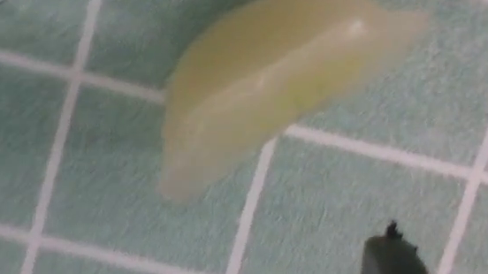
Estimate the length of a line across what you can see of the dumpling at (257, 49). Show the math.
Actual span ≈ 2.7 cm
Edges: (231, 10), (302, 117)
Apparent span = √((302 − 231)² + (117 − 10)²) = 128 px
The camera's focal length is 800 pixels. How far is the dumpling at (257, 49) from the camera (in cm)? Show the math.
Depth = focal length × actual span ÷ apparent span = 800 × 2.7 ÷ 128 = 16.9 cm
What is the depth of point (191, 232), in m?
0.191
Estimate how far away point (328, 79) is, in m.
0.164
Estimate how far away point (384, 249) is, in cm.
10.4
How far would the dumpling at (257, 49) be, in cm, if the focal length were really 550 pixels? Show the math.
Depth = focal length × actual span ÷ apparent span = 550 × 2.7 ÷ 128 = 11.6 cm
